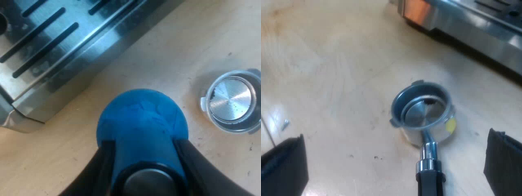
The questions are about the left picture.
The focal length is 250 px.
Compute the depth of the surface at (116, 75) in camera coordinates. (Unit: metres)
0.26
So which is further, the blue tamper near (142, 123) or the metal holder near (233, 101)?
metal holder
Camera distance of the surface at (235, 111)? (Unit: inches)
10
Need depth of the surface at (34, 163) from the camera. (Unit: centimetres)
25
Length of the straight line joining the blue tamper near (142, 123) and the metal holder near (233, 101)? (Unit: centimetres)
17
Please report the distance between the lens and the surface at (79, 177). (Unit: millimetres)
86
